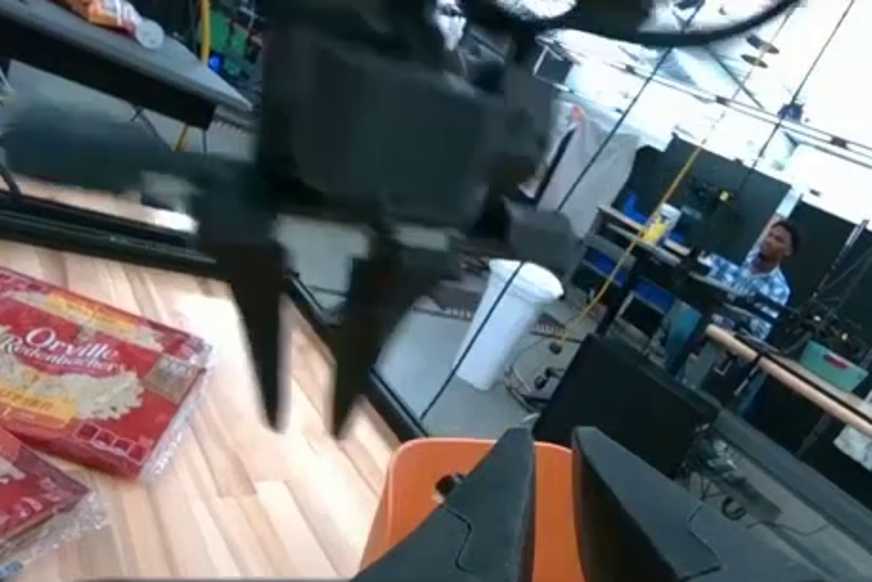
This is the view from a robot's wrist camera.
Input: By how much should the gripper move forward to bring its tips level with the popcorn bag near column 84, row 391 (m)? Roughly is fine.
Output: 0.28 metres.
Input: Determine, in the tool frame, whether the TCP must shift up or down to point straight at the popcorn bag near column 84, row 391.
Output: Down.
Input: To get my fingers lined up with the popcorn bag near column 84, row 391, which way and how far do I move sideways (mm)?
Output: Left: 295 millimetres.
